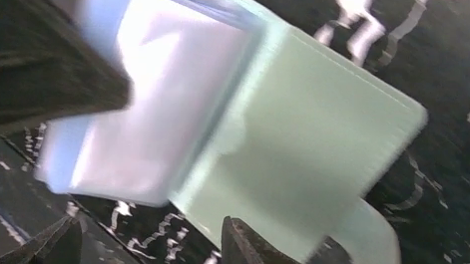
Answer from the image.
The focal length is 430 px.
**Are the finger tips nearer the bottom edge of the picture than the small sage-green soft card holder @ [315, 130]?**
Yes.

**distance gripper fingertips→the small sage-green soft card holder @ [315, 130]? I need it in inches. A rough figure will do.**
My estimate: 3 inches.

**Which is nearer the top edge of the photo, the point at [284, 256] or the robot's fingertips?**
The robot's fingertips are closer to the top edge than the point at [284, 256].

